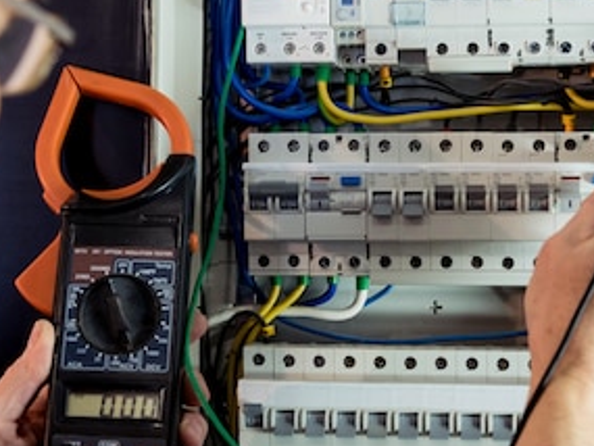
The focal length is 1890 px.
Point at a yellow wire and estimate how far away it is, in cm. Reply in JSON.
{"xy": [426, 113], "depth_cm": 88.0}
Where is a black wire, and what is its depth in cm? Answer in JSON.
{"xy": [584, 296], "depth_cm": 74.5}
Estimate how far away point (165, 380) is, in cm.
81.5
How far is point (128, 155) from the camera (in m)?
0.852
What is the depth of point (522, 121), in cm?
89.3
